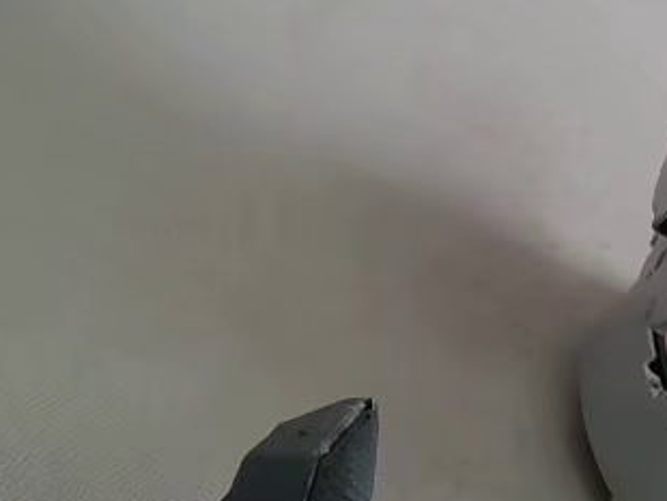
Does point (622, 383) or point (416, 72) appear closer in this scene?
point (622, 383)

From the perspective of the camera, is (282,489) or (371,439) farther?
(371,439)

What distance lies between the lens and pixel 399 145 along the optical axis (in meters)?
0.22

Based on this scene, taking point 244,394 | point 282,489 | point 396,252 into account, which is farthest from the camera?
point 396,252

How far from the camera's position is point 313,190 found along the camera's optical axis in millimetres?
196

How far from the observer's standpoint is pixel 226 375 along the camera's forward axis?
0.15m

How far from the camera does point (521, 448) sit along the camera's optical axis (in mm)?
175

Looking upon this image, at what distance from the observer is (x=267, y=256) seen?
17.7 cm

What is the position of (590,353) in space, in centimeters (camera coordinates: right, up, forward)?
(6.0, -2.4, 19.1)

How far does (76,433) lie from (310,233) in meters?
0.07

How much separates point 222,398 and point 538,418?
0.240ft

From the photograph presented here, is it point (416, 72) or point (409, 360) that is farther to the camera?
point (416, 72)

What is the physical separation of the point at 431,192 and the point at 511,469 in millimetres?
77

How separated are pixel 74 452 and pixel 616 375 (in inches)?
4.27

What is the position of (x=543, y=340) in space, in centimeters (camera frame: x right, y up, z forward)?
(5.1, -2.2, 20.1)

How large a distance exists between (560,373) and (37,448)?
117mm

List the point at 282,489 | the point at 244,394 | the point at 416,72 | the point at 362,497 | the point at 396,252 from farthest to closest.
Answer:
1. the point at 416,72
2. the point at 396,252
3. the point at 244,394
4. the point at 362,497
5. the point at 282,489

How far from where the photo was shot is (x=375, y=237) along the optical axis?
19.6 cm

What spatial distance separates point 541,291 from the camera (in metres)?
0.21

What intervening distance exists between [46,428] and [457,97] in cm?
15.7

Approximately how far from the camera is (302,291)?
0.575ft

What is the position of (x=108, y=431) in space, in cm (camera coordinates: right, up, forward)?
(-3.6, -2.9, 13.9)

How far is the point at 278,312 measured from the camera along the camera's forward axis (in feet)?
0.56
